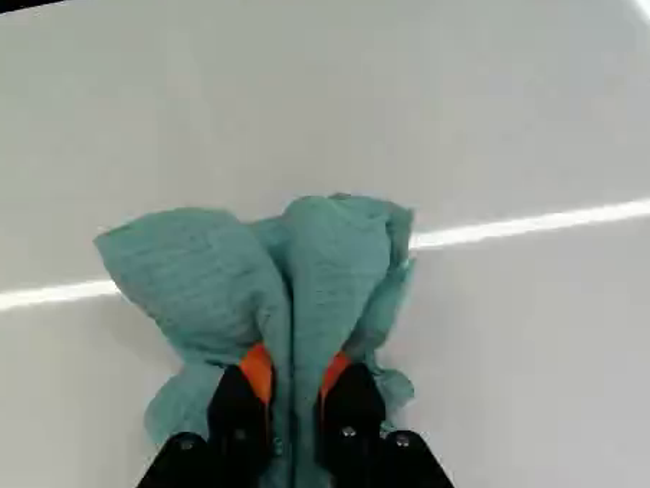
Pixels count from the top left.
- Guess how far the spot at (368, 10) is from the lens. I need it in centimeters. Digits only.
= 33.5
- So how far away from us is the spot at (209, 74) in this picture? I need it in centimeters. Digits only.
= 29.6
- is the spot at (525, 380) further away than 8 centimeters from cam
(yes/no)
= yes
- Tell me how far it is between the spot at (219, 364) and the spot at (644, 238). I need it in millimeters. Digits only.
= 292
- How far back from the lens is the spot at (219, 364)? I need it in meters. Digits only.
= 0.172
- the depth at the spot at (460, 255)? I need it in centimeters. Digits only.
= 23.9
